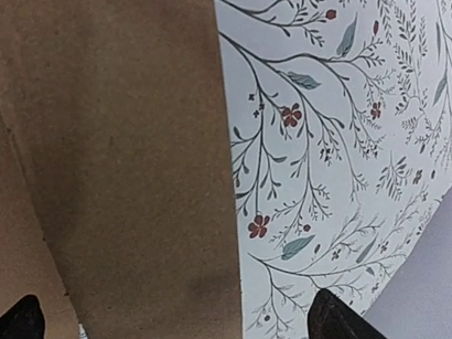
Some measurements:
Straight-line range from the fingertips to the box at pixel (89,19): 0.08 m.
